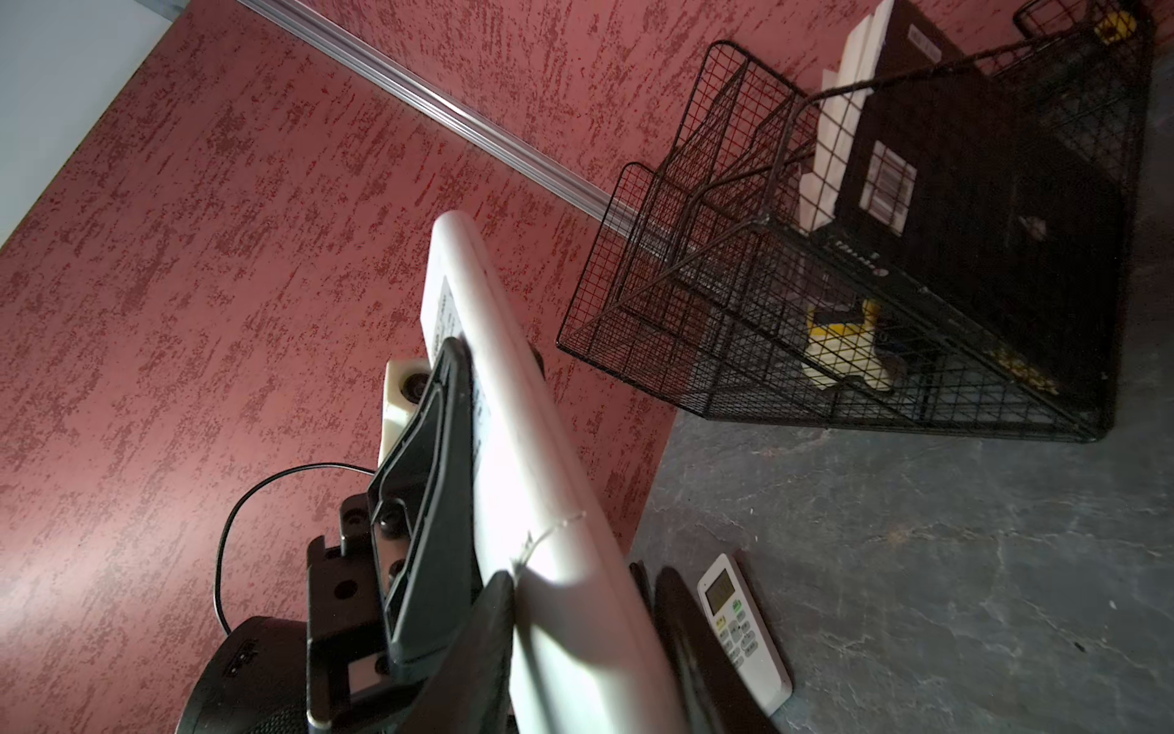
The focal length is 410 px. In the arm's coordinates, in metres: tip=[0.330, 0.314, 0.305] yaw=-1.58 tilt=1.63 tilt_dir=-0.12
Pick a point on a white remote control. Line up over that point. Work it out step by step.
White remote control: pixel (735, 620)
Going straight down, the gripper lands at: (574, 592)
Gap right in the image ≈ -0.173 m, ignoring height (the point only appears right of the landing spot because of the viewpoint)
Gap up in the image ≈ 0.217 m, ignoring height (the point only appears below the landing spot because of the viewpoint)
Image right, in the arm's axes = (cos(yaw), sin(yaw)) = (cos(-1.58), sin(-1.58)) = (-0.009, -1.000)
Image up, in the arm's axes = (-sin(yaw), cos(yaw)) = (1.000, -0.009)
Move = gap right * image right + gap up * image up = -0.173 * (-0.009, -1.000) + 0.217 * (1.000, -0.009) = (0.219, 0.171) m
New position = tip + move = (0.330, 0.314) + (0.219, 0.171) = (0.549, 0.485) m
Length of the move = sqrt(0.219^2 + 0.171^2) = 0.278 m
Already lined up (within 0.02 m)? 0.278 >= 0.02, so no
